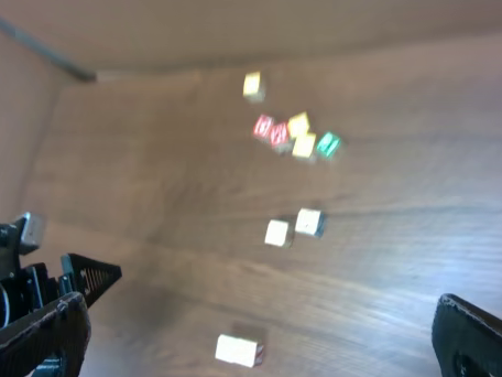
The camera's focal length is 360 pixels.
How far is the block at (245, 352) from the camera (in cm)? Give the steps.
Real span ≈ 6.6 cm
Edges: (217, 346), (262, 357)
Span in pixels = sqrt((262 - 217)^2 + (357 - 346)^2) = 46 px
Depth = focal length * real span / span in pixels = 360 * 6.6 / 46 = 51.7 cm
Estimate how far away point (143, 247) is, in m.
0.676
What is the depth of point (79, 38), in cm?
78.8
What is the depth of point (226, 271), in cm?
57.7
